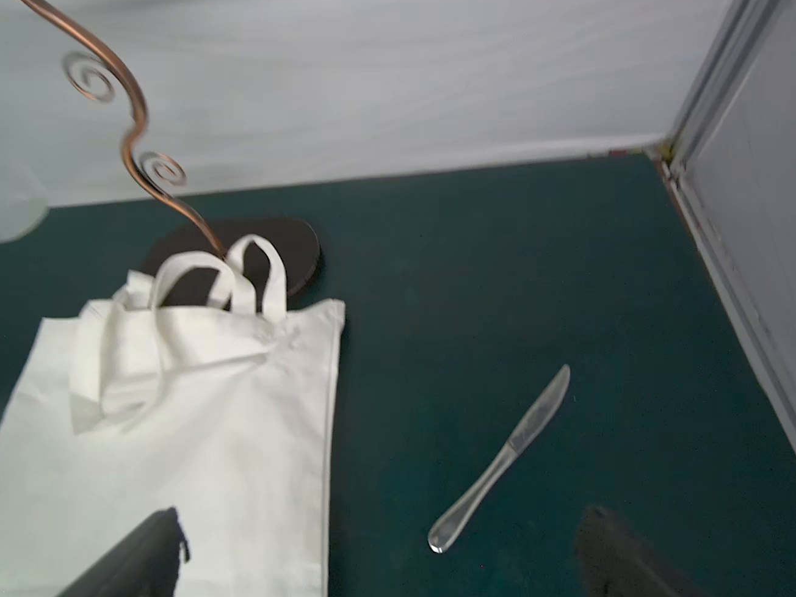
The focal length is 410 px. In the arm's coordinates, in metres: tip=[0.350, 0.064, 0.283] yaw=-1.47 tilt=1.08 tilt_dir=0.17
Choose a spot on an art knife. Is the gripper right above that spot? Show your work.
Art knife: at (502, 457)
Where the gripper would land: (419, 595)
Gap right in the image: about 0.079 m
Gap up in the image: about 0.094 m
Image right, in the arm's axes = (cos(yaw), sin(yaw)) = (cos(-1.47), sin(-1.47)) = (0.101, -0.995)
Image up, in the arm's axes = (-sin(yaw), cos(yaw)) = (0.995, 0.101)
Move = gap right * image right + gap up * image up = 0.079 * (0.101, -0.995) + 0.094 * (0.995, 0.101) = (0.102, -0.069) m
Target = tip + move = (0.350, 0.064) + (0.102, -0.069) = (0.452, -0.005) m
Length of the move = sqrt(0.102^2 + (-0.069)^2) = 0.123 m
Lined up (within 0.02 m)? 0.123 >= 0.02, so no
